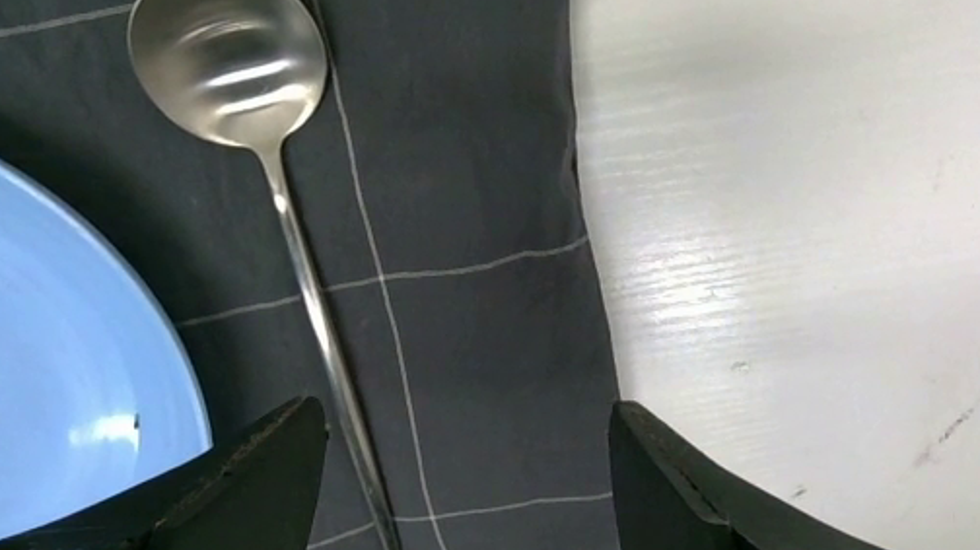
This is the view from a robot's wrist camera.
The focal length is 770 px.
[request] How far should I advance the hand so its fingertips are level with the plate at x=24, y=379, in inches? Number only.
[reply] 2
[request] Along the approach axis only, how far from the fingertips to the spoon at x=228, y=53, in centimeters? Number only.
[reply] 10
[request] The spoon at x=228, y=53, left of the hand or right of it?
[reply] left
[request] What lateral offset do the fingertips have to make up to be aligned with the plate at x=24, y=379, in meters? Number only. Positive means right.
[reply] -0.14
